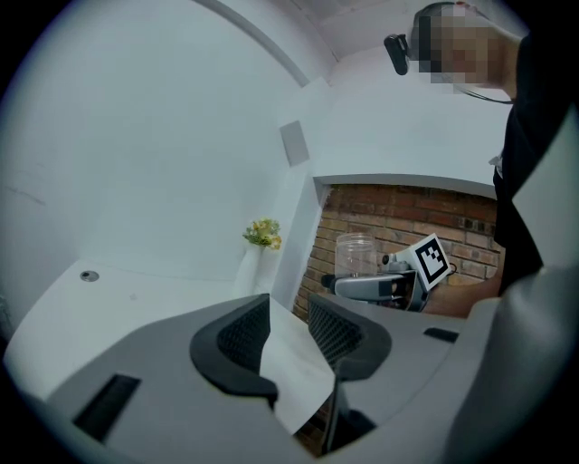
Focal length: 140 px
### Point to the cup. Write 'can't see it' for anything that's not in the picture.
<354, 256>

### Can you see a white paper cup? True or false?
false

